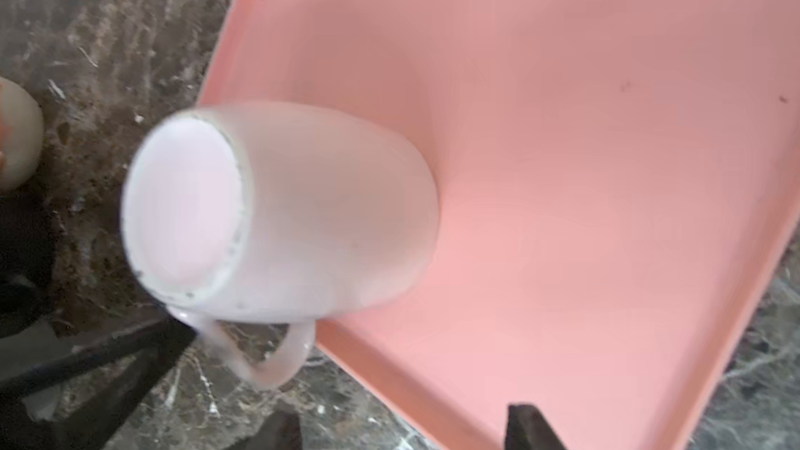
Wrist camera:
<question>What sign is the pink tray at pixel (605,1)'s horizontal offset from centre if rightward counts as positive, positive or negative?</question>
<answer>Positive.</answer>
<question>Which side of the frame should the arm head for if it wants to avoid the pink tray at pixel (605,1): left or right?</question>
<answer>Left.</answer>
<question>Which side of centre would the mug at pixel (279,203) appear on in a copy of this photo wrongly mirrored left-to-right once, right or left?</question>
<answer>Right.</answer>
